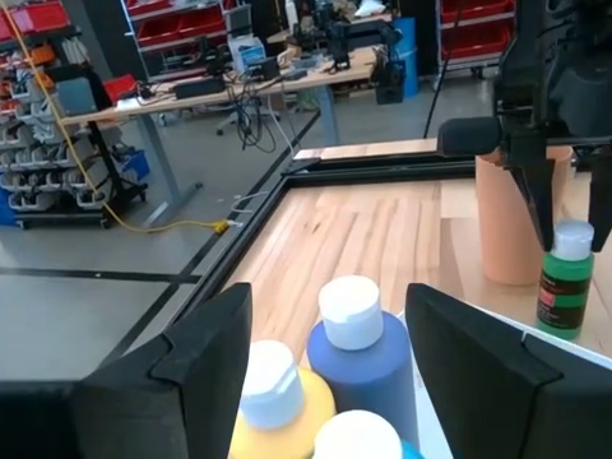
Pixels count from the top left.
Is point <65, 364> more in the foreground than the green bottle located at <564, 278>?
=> No
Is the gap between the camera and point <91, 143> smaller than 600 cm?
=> Yes
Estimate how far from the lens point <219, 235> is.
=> It's roughly 246.0 cm from the lens.
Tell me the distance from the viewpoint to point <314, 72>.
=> 202.8 cm from the camera.
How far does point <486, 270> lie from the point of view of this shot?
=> Maybe 42.8 cm.
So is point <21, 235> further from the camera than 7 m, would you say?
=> No
